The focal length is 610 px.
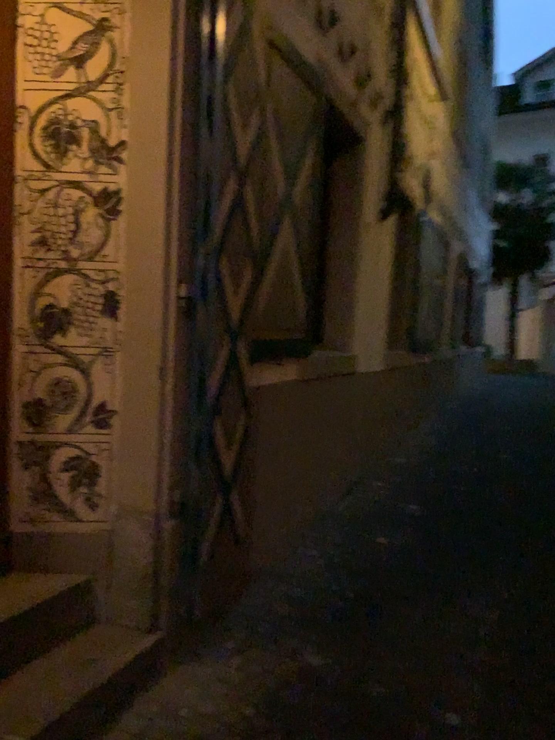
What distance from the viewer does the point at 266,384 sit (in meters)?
2.94

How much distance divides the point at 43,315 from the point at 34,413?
361 mm

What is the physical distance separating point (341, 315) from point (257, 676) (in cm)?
277

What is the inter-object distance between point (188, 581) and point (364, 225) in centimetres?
298

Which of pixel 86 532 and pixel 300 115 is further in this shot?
pixel 300 115

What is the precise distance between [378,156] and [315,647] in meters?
3.41

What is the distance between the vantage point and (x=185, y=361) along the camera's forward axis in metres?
2.23

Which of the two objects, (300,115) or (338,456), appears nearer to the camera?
(300,115)

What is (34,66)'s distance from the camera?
85.4 inches

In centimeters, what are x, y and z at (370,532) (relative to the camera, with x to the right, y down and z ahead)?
(57, 104, 373)

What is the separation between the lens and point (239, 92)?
2.25 metres

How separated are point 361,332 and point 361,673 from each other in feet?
8.96

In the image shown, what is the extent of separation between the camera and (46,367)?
223cm

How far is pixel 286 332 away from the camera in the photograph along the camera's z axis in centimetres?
317

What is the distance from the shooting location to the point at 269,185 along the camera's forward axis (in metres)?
2.71

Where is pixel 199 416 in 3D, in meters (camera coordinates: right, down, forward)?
(-0.28, 0.20, 2.27)

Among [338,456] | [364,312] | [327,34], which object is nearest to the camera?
[327,34]

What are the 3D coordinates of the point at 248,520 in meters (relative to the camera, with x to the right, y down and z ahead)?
(-0.12, 0.71, 2.76)

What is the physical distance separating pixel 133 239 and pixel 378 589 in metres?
2.03

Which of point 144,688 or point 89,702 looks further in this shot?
point 144,688

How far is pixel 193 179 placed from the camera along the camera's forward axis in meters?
2.18

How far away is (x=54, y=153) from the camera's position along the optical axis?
2.18 meters

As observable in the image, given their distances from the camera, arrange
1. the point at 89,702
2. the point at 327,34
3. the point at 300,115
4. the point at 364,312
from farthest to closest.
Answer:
the point at 364,312, the point at 327,34, the point at 300,115, the point at 89,702
